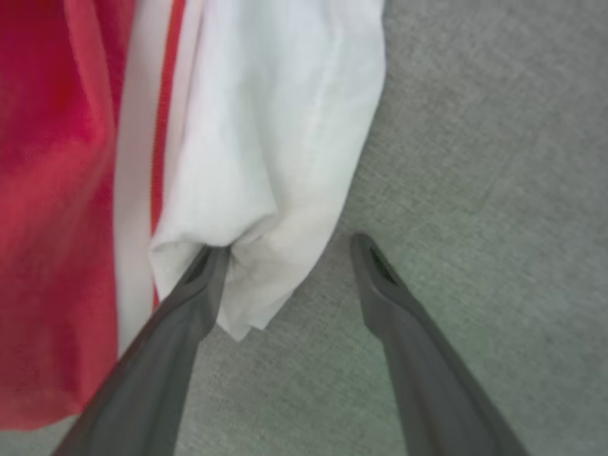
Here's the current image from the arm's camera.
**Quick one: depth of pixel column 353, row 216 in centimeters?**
9.8 centimetres.

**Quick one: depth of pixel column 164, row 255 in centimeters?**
9.3 centimetres.

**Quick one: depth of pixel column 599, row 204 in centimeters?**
9.9 centimetres.

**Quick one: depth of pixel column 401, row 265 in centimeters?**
10.1 centimetres.

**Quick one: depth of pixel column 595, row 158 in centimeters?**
9.7 centimetres.

